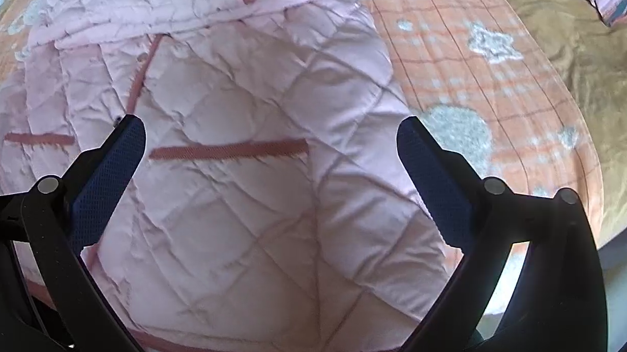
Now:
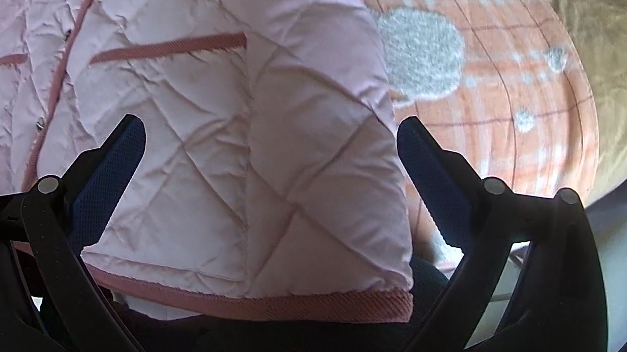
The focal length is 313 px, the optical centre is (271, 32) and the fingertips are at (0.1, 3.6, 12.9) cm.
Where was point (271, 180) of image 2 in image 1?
[340, 268]
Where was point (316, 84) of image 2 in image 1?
[375, 187]
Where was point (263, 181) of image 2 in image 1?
[333, 268]
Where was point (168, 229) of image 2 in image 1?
[247, 310]
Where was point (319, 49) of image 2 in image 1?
[375, 157]
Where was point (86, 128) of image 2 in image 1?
[154, 222]
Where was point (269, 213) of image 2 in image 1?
[340, 293]
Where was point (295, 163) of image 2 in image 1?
[360, 254]
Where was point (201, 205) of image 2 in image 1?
[278, 290]
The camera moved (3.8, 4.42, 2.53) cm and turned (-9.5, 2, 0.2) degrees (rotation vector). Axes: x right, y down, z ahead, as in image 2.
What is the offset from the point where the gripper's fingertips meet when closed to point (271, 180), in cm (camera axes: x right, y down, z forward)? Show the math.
In image 1: (340, 268)
Lens distortion: too large to triangulate
Estimated depth ≈ 14.9 cm
Right of the camera ≈ 0.0 cm
Down from the camera ≈ 7.6 cm
From the fingertips = (right, down, depth) − fingertips = (0.0, 7.6, 14.9) − (0.1, 3.6, 12.9) = (-0.1, 4.0, 2.0) cm
Between the fingers? no
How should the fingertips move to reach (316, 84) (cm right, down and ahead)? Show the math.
In image 1: (375, 187)
Lens distortion: too large to triangulate
Estimated depth ≈ 18.0 cm
Right of the camera = (x − centre x) × depth / focal length = (316 − 271) × 18.0 / 313 = 2.6 cm
Down from the camera = (y − centre y) × depth / focal length = (84 − 32) × 18.0 / 313 = 3.0 cm
From the fingertips = (right, down, depth) − fingertips = (2.6, 3.0, 18.0) − (0.1, 3.6, 12.9) = (2.5, -0.6, 5.1) cm
Between the fingers? no
